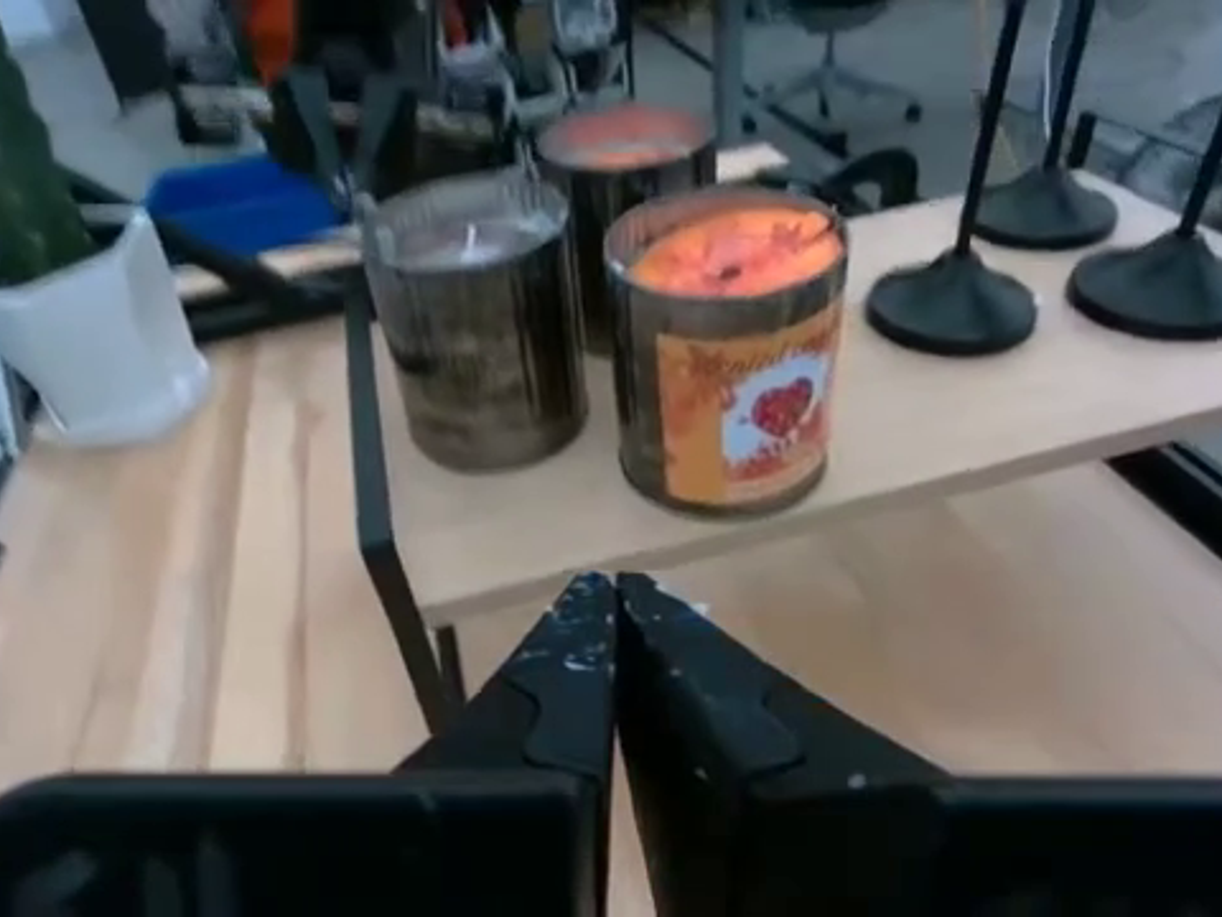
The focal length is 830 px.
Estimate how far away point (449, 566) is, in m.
0.291
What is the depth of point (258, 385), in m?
0.675
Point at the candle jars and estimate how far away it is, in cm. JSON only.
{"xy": [729, 357], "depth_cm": 24.7}
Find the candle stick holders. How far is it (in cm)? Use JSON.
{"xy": [958, 301], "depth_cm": 34.3}
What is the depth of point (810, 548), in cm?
46.6
